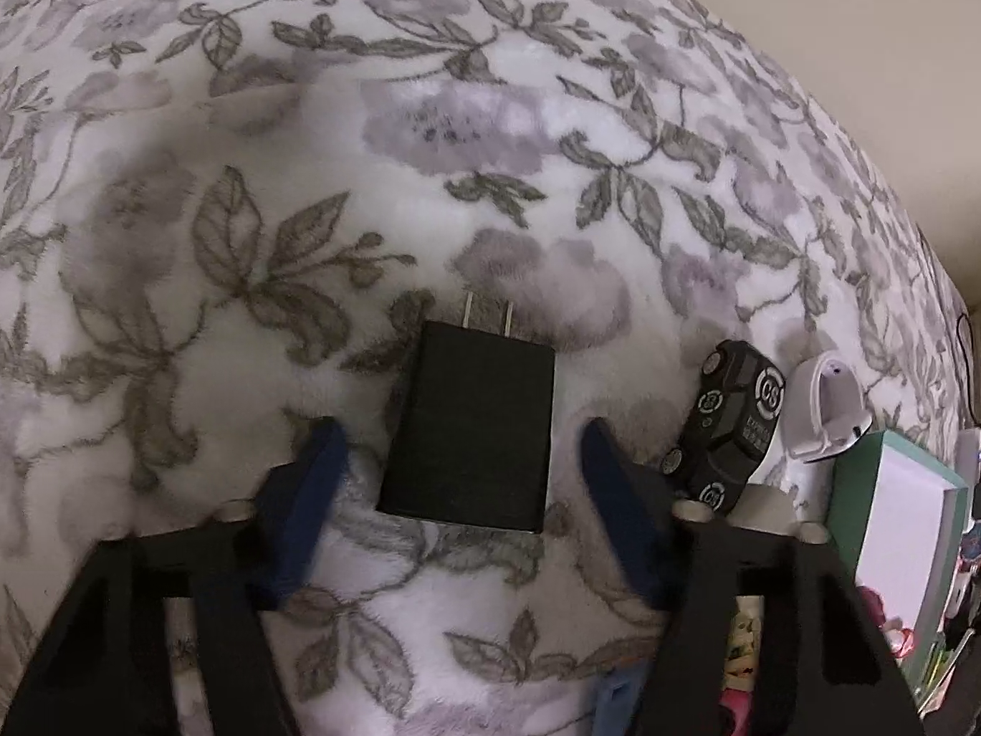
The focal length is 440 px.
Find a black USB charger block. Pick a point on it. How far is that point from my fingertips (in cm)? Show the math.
Where the fingertips would meet: pixel (458, 427), depth ≈ 13.1 cm
Black USB charger block: pixel (474, 435), depth ≈ 10.4 cm
Forward = object depth - fingertip depth = 10.4 - 13.1 = -2.7 cm
Right of the fingertips ≈ 0.4 cm
Down from the fingertips ≈ -0.5 cm
Straight-line distance = sqrt(forward^2 + right^2 + down^2) = sqrt((-2.7)^2 + 0.4^2 + (-0.5)^2) = 2.8 cm
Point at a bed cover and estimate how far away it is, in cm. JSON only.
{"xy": [236, 135], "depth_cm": 14.0}
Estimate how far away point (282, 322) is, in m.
0.128
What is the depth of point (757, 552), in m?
0.060
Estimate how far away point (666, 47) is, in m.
0.220
